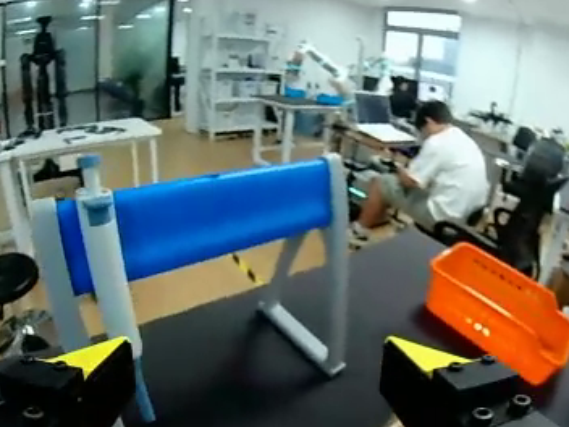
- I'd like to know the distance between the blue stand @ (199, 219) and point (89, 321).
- Somewhere around 1.48 m.
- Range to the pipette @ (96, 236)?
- That's 0.19 m.
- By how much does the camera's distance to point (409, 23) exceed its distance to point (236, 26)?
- Point (409, 23) is 0.91 m farther back.
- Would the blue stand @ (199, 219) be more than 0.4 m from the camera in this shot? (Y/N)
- N
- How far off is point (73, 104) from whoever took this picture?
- Looks like 4.60 m.
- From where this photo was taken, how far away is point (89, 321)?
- Somewhere near 1.37 m.
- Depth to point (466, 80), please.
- Somewhere near 4.58 m.
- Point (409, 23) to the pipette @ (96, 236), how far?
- About 6.46 m, straight-line.
